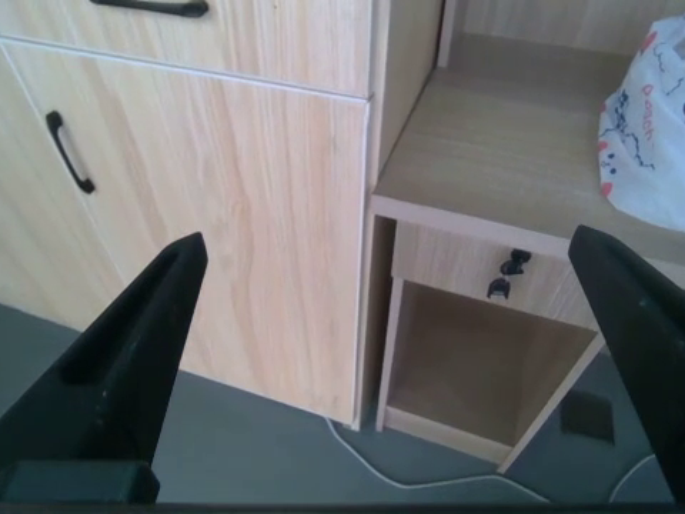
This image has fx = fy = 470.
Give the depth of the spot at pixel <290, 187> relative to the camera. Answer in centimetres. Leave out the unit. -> 54.6
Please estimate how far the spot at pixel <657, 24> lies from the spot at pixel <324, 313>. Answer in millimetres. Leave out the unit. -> 540
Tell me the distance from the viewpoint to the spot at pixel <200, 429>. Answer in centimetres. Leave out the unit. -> 101.9
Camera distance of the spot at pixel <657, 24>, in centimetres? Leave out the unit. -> 52.6
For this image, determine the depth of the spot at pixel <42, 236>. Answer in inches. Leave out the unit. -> 32.0
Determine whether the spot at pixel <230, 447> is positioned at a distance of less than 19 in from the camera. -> No.
